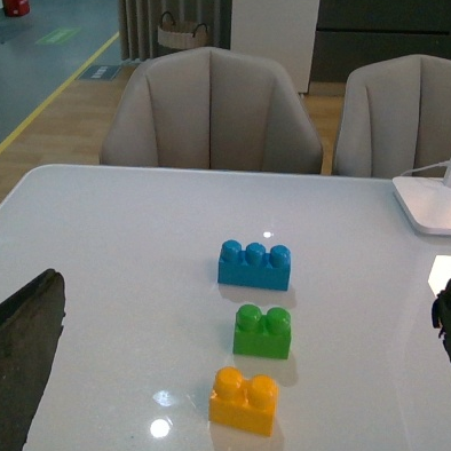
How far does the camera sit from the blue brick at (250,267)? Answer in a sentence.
Along the camera's viewing axis, the blue brick at (250,267) is 59.9 cm out.
